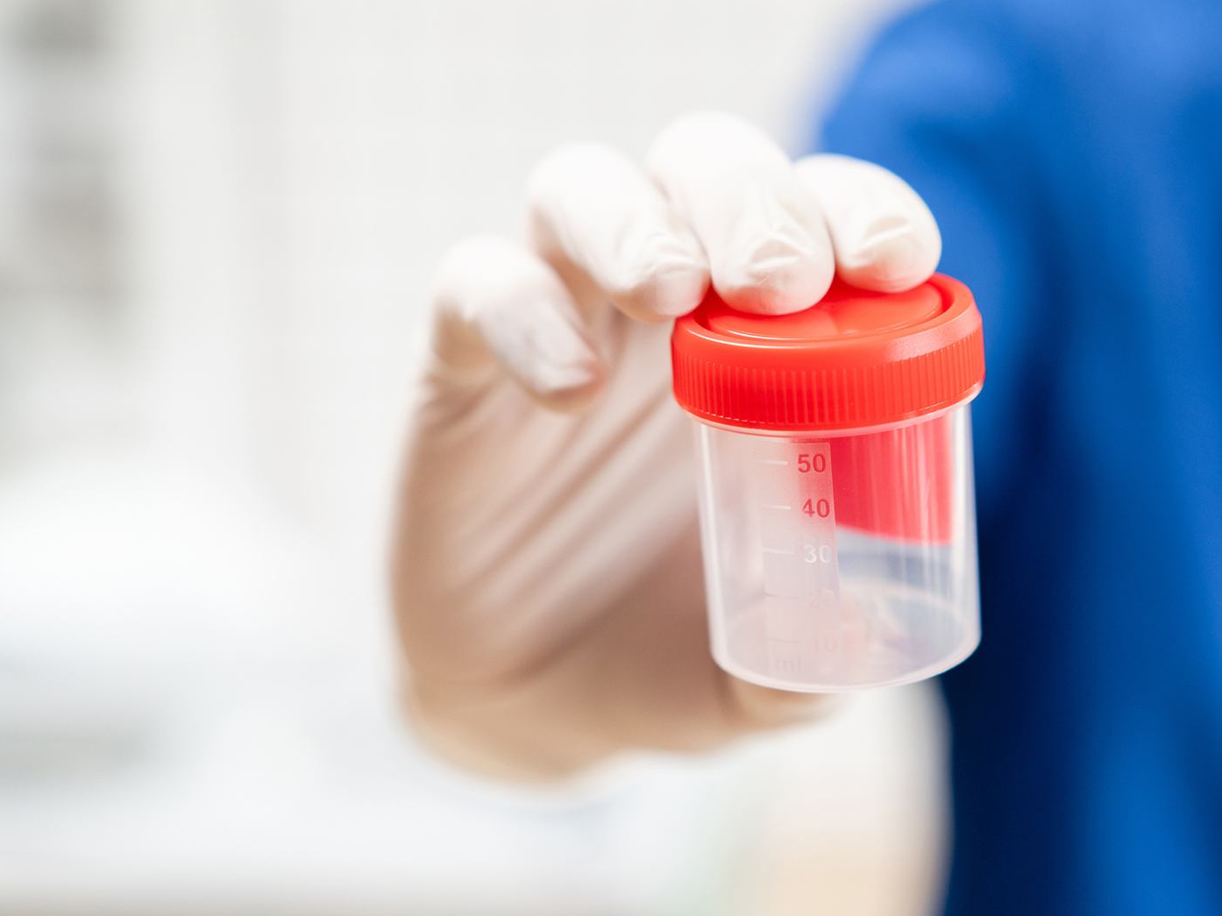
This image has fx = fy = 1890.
Query: Give me the depth of the plastic specimen container. Answer in centimeters. A rough figure will do.
Result: 29
Query: Between the white latex glove @ [606, 441] and the plastic specimen container @ [836, 484], how far is it, in centimeters? A rough figure will do.
Result: 9
Query: How far away does the white latex glove sit from the point where this was shot, in centimeters? A rough figure will do.
Result: 36
Query: the depth at pixel [1164, 613], in centimeters? A rough figure will do.
Result: 43
Query: which one is more distant pixel [1219, 35] or pixel [856, 598]
Result: pixel [1219, 35]
Query: How far away does the red screw cap sit from the point where this was shot, in centimeters? A rough figure will do.
Result: 27
